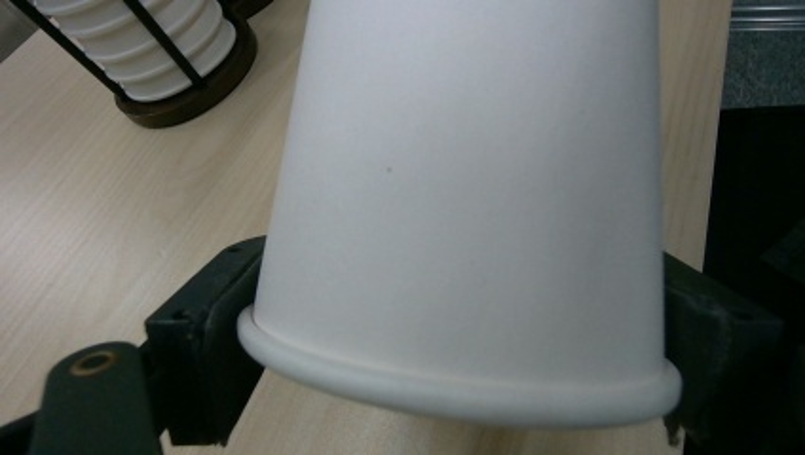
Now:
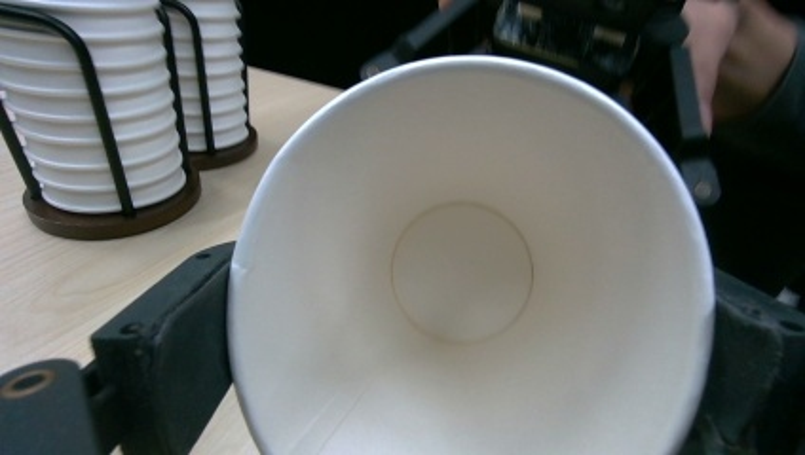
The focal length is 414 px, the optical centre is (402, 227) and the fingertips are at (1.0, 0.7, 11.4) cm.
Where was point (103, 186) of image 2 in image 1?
[164, 65]
